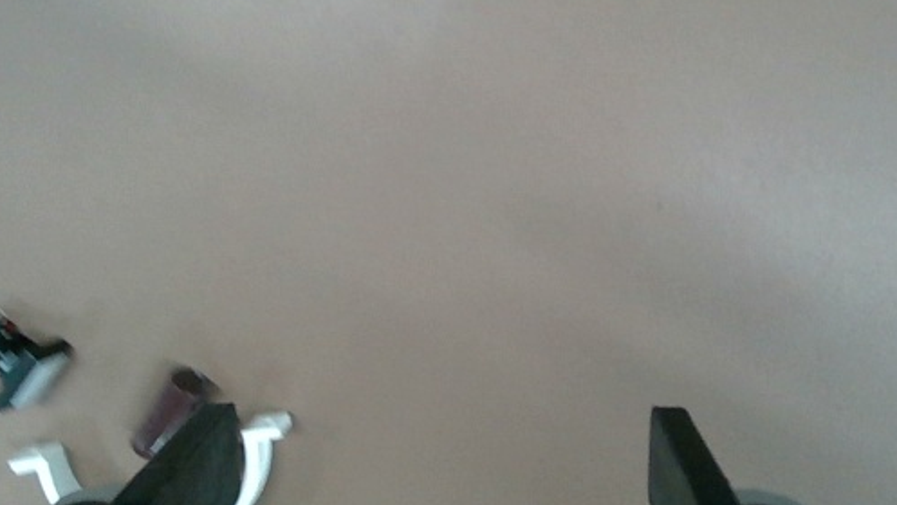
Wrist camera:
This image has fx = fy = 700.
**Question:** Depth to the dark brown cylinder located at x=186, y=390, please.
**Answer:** 48.1 cm

